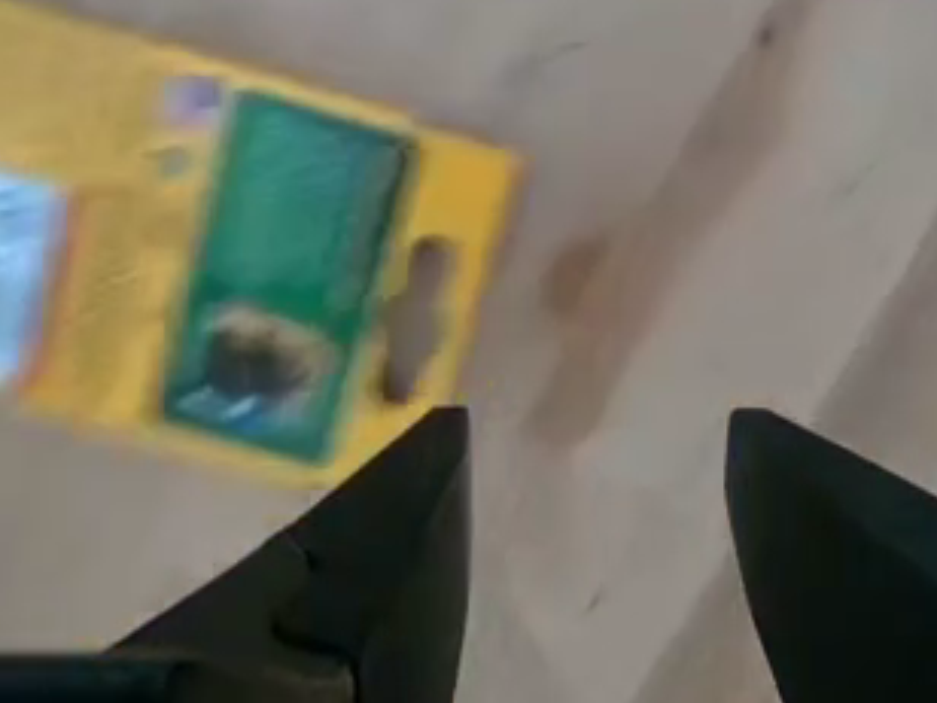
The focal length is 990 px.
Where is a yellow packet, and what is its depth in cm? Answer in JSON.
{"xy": [156, 238], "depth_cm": 17.2}
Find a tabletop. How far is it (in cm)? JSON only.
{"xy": [810, 77], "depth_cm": 18.1}
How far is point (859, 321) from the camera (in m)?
0.188
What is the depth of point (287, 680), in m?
0.047
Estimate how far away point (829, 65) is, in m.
0.181
